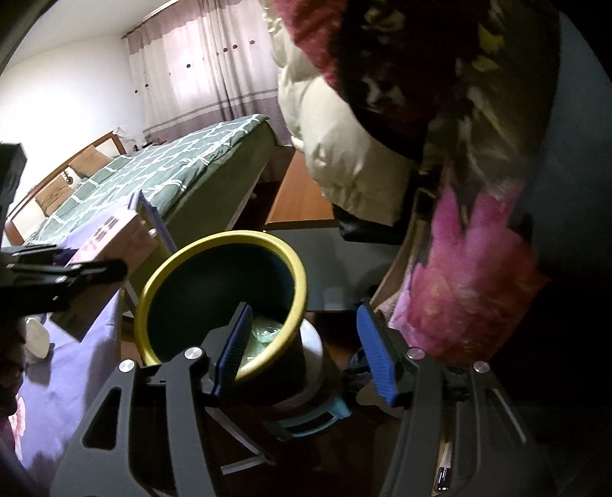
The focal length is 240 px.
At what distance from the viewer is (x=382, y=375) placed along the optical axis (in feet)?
0.234

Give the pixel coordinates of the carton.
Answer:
[115, 237]

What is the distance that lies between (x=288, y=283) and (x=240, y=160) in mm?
1289

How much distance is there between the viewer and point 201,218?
1.000 metres

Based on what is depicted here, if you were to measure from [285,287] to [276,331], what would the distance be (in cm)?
8.2

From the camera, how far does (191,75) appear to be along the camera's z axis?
6.997 feet

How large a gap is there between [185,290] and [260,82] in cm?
279.2

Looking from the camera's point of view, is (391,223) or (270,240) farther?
(270,240)

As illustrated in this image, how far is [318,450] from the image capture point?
0.582 metres

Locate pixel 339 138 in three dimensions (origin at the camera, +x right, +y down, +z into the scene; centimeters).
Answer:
(2.6, -8.0, 15.4)

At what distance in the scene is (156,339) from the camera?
250 millimetres

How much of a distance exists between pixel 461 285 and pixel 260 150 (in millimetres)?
1838

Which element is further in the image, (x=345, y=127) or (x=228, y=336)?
(x=345, y=127)

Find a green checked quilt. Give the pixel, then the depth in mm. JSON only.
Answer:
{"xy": [161, 172], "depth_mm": 1117}

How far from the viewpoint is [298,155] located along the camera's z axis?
36.12 inches

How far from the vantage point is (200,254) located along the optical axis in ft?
1.123

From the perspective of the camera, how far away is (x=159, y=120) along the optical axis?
8.219 feet

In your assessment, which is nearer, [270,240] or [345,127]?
[345,127]

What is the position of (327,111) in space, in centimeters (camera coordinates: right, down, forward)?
(1.8, -10.4, 15.4)
